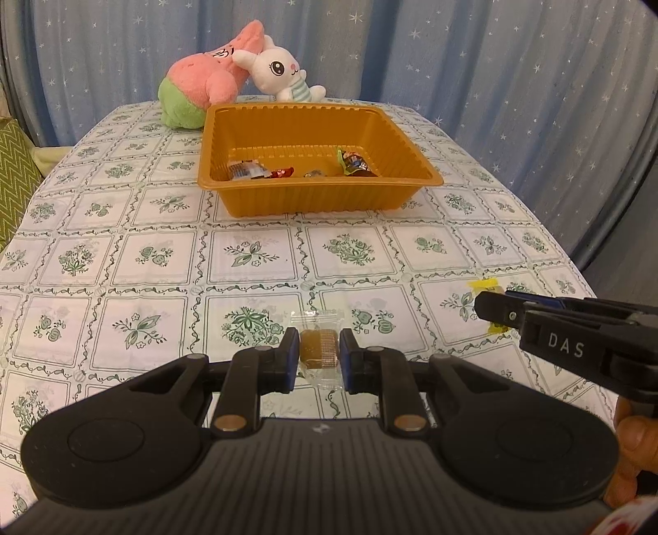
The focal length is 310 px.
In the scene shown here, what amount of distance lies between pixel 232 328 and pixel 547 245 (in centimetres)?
46.0

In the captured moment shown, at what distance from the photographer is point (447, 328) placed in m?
0.263

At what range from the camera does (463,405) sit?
2.48 inches

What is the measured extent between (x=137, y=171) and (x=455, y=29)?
33.38 inches

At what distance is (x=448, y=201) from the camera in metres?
0.421

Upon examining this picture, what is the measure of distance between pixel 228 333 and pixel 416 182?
0.808 ft

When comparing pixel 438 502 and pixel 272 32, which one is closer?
pixel 438 502

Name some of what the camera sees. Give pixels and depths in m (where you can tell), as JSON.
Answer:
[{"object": "white bunny plush", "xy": [280, 72], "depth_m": 0.466}, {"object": "clear-wrapped brown candy", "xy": [319, 350]}, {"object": "floral checked cloth", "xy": [165, 255], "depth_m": 0.280}, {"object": "yellow candy", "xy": [485, 284]}, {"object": "orange tray", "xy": [255, 196], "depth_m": 0.304}, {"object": "pink plush", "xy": [206, 78], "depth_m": 0.411}]

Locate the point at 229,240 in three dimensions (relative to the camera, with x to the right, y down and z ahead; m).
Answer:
(-0.094, -0.020, 0.306)

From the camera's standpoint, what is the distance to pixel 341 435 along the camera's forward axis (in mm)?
57

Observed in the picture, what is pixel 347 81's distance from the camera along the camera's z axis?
68.3cm

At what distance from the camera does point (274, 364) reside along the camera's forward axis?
9.6 centimetres

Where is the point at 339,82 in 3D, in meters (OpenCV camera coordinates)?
(0.046, -0.454, 0.691)

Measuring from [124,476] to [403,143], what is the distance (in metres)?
0.430

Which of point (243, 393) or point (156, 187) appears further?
point (156, 187)

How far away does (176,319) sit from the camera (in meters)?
0.234

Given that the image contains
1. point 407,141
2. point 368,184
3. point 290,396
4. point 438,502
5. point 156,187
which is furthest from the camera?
point 407,141

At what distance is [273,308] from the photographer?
0.847ft
